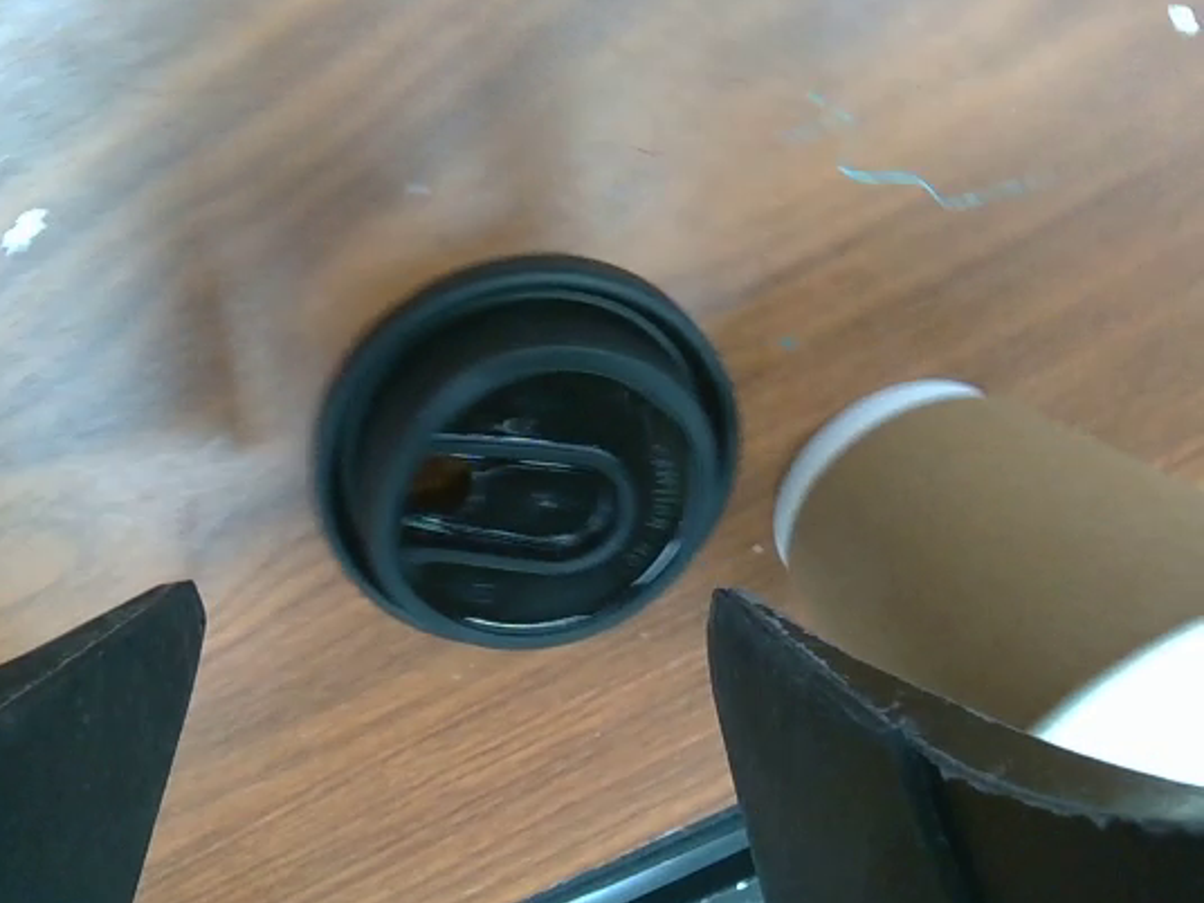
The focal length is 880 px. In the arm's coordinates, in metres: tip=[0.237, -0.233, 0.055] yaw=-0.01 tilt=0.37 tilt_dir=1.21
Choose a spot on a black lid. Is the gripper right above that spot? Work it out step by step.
Black lid: pixel (526, 443)
Spot straight below the gripper: (437, 516)
Error right in the image ≈ 0.018 m
Error up in the image ≈ 0.016 m
Image right, in the arm's axes = (cos(yaw), sin(yaw)) = (cos(-0.01), sin(-0.01)) = (1.000, -0.010)
Image up, in the arm's axes = (-sin(yaw), cos(yaw)) = (0.010, 1.000)
Move = error right × image right + error up × image up = 0.018 × (1.000, -0.010) + 0.016 × (0.010, 1.000) = (0.018, 0.016) m
Target = tip + move = (0.237, -0.233) + (0.018, 0.016) = (0.255, -0.217) m
Length of the move = √(0.018² + 0.016²) = 0.024 m
Lined up (within 0.02 m)? 0.024 ≥ 0.02, so no
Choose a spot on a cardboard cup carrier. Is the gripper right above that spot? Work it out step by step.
Cardboard cup carrier: pixel (971, 544)
Spot straight below the gripper: (437, 516)
Error right in the image ≈ 0.089 m
Error up in the image ≈ 0.009 m, after correcting for the viewing angle (in raw pixels, the point is below the landing spot)
Image right, in the arm's axes = (cos(yaw), sin(yaw)) = (cos(-0.01), sin(-0.01)) = (1.000, -0.010)
Image up, in the arm's axes = (-sin(yaw), cos(yaw)) = (0.010, 1.000)
Move = error right × image right + error up × image up = 0.089 × (1.000, -0.010) + 0.009 × (0.010, 1.000) = (0.089, 0.008) m
Target = tip + move = (0.237, -0.233) + (0.089, 0.008) = (0.326, -0.225) m
Length of the move = √(0.089² + 0.008²) = 0.089 m
Lined up (within 0.02 m)? 0.089 ≥ 0.02, so no
